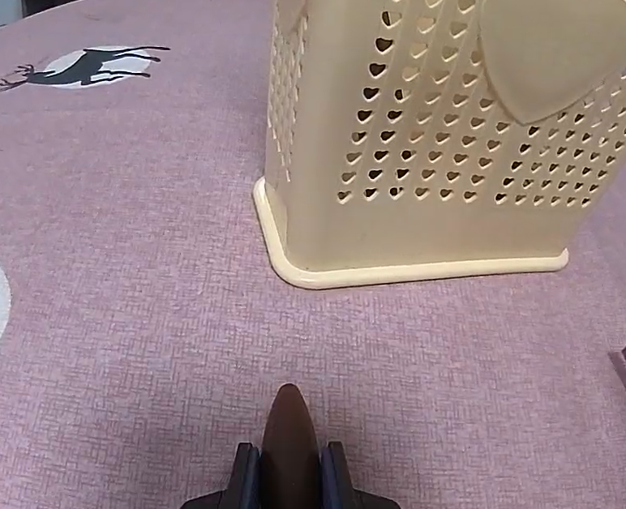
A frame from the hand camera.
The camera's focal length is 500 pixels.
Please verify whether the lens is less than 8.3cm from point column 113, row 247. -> No.
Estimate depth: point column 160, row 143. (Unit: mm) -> Approx. 223mm.
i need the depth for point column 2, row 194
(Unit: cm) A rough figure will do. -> Approx. 19cm.
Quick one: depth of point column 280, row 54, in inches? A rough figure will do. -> Approx. 6in.
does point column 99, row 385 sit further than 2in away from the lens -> Yes.
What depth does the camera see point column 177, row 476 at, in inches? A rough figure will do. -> Approx. 5in.
